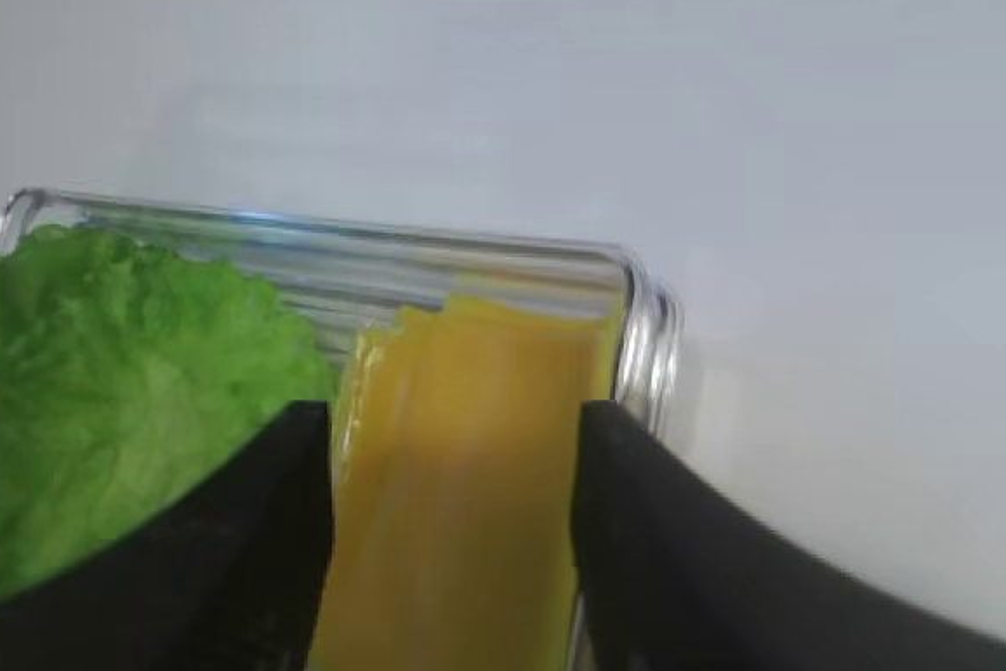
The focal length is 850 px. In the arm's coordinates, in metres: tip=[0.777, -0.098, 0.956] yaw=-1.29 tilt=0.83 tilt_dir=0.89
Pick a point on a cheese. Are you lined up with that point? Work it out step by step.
Cheese: at (459, 508)
Going straight down, the gripper lands at: (682, 492)
Error right in the picture: about -0.040 m
Error up in the picture: about -0.004 m
Picture right, in the arm's axes = (cos(yaw), sin(yaw)) = (cos(-1.29), sin(-1.29)) = (0.277, -0.961)
Picture up, in the arm's axes = (-sin(yaw), cos(yaw)) = (0.961, 0.277)
Move = error right * picture right + error up * picture up = -0.040 * (0.277, -0.961) + (-0.004) * (0.961, 0.277) = (-0.015, 0.037) m
New position = tip + move = (0.777, -0.098) + (-0.015, 0.037) = (0.762, -0.061) m
Length of the move = sqrt((-0.015)^2 + 0.037^2) = 0.040 m
Lined up (within 0.02 m)? 0.040 >= 0.02, so no
